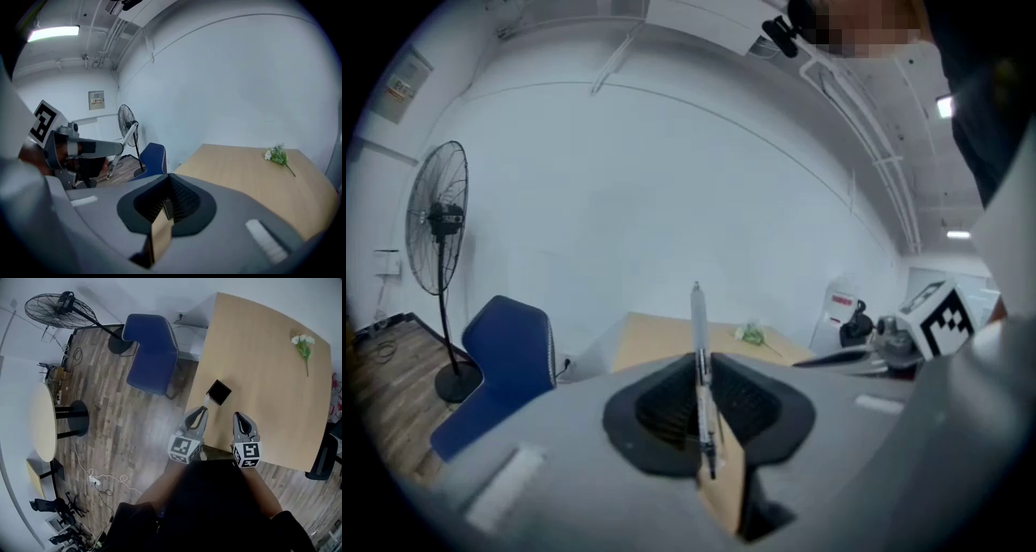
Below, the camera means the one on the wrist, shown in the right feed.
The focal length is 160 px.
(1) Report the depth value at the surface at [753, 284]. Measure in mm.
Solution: 1078 mm.
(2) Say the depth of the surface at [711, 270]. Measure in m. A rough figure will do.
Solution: 0.97 m.
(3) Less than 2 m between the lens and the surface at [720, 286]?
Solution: Yes.
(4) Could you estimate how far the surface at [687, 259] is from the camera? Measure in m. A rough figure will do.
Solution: 0.92 m.
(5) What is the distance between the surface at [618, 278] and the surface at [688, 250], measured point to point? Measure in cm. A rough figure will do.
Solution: 41 cm.
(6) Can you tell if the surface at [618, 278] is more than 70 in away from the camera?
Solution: No.
